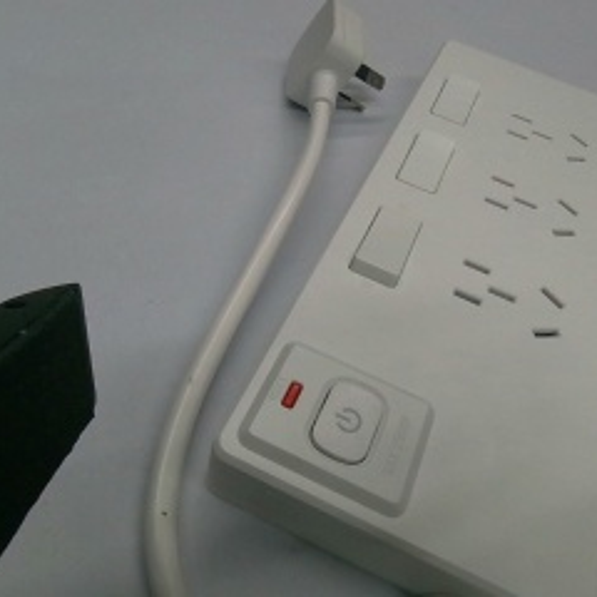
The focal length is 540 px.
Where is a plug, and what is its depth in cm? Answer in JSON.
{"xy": [327, 63], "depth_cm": 21.0}
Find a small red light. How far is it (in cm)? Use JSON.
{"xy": [292, 391], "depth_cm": 12.3}
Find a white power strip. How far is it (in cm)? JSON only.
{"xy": [411, 444], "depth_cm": 12.0}
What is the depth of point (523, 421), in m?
0.131
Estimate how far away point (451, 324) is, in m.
0.144
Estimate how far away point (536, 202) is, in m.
0.181
